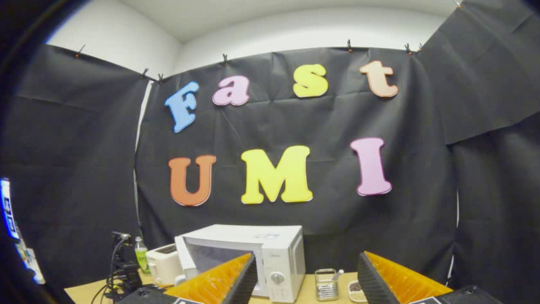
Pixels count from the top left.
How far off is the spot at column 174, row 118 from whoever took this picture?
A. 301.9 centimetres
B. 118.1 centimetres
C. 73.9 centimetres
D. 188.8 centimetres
B.
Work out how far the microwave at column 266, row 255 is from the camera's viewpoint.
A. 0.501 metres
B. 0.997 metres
A.
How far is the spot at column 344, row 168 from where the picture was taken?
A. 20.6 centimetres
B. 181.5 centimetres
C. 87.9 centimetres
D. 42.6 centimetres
C.
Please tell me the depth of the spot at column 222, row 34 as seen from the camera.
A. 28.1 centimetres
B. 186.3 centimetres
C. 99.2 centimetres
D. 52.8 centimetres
B.
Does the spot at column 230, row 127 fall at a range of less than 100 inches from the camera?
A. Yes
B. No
A.
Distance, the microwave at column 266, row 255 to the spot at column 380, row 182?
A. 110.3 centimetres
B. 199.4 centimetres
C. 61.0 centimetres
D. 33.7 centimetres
C.
